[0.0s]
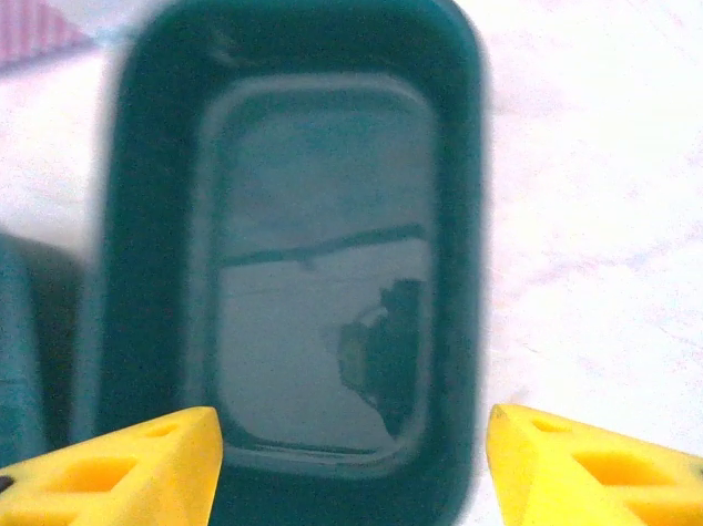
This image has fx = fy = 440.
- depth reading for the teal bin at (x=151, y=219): 8.7 inches.
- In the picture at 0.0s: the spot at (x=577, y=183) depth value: 9.0 inches.
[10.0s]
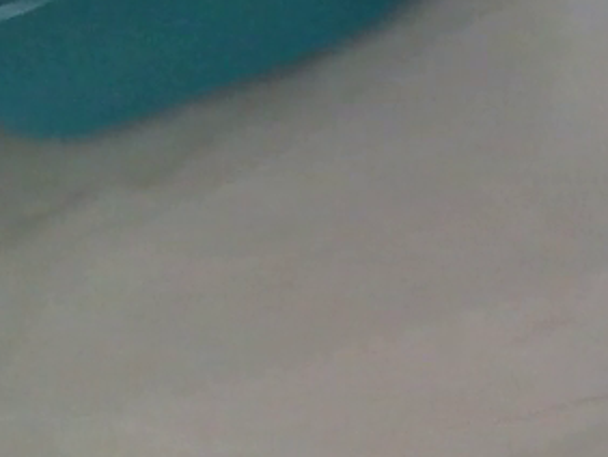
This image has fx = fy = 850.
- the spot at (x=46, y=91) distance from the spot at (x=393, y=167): 3.0 inches.
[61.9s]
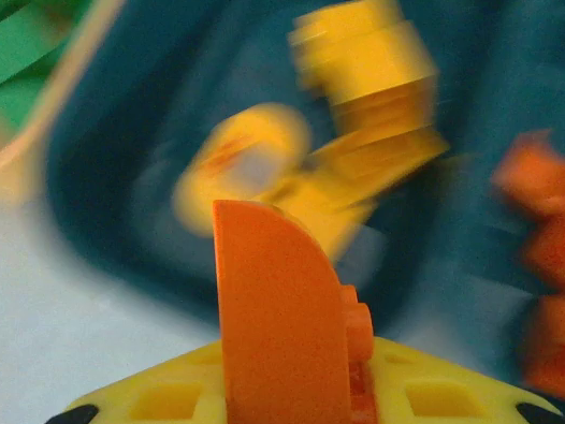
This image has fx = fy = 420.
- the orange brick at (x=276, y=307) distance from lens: 2.7 inches.
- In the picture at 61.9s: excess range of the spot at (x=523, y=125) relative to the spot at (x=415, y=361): 5.7 inches.
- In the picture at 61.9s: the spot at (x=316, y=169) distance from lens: 7.9 inches.
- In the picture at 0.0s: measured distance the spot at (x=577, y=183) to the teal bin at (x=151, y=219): 8.7 inches.
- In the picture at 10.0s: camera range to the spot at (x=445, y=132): 7.4 inches.
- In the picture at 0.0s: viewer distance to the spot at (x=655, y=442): 8.4 inches.
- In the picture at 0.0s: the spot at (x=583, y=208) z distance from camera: 8.9 inches.
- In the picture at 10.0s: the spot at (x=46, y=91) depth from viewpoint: 7.6 inches.
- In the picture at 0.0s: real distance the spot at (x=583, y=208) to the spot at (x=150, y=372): 9.5 inches.
